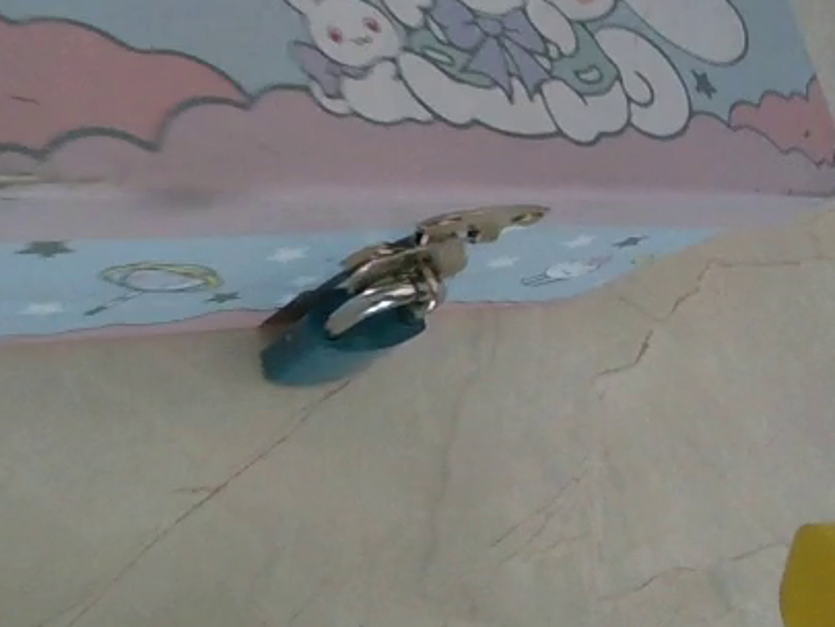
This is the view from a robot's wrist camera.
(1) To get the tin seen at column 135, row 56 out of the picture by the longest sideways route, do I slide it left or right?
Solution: right
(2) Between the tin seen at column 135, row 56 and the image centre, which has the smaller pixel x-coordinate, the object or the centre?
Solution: the object
